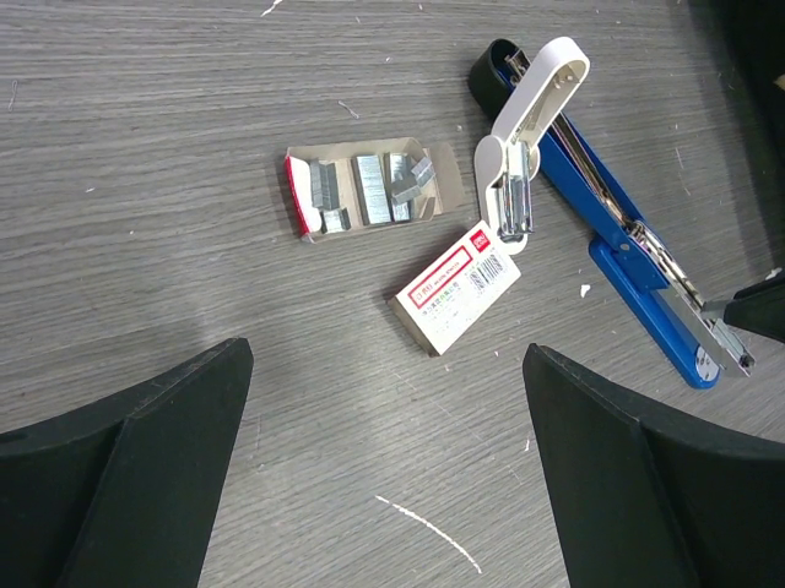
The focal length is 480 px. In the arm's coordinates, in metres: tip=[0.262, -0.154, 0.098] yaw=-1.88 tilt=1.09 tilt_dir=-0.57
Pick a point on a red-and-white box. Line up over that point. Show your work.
Red-and-white box: pixel (459, 287)
Where the gripper would land: (306, 355)
Gap right in the picture: about 0.074 m
Gap up in the picture: about 0.036 m
Picture right, in the arm's axes = (cos(yaw), sin(yaw)) = (cos(-1.88), sin(-1.88)) = (-0.304, -0.953)
Picture up, in the arm's axes = (-sin(yaw), cos(yaw)) = (0.953, -0.304)
Move = gap right * picture right + gap up * picture up = 0.074 * (-0.304, -0.953) + 0.036 * (0.953, -0.304) = (0.012, -0.081) m
Goal = tip + move = (0.262, -0.154) + (0.012, -0.081) = (0.274, -0.235) m
Length of the move = sqrt(0.012^2 + (-0.081)^2) = 0.082 m
Lined up before the move (within 0.02 m)? 0.082 >= 0.02, so no
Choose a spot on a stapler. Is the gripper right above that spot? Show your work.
Stapler: pixel (693, 336)
Where the gripper would land: (306, 355)
Gap right in the picture: about 0.260 m
Gap up in the picture: about 0.017 m
Picture right, in the arm's axes = (cos(yaw), sin(yaw)) = (cos(-1.88), sin(-1.88)) = (-0.304, -0.953)
Picture up, in the arm's axes = (-sin(yaw), cos(yaw)) = (0.953, -0.304)
Move = gap right * picture right + gap up * picture up = 0.260 * (-0.304, -0.953) + 0.017 * (0.953, -0.304) = (-0.063, -0.253) m
Goal = tip + move = (0.262, -0.154) + (-0.063, -0.253) = (0.199, -0.407) m
Length of the move = sqrt((-0.063)^2 + (-0.253)^2) = 0.261 m
Lined up (within 0.02 m)? 0.261 >= 0.02, so no
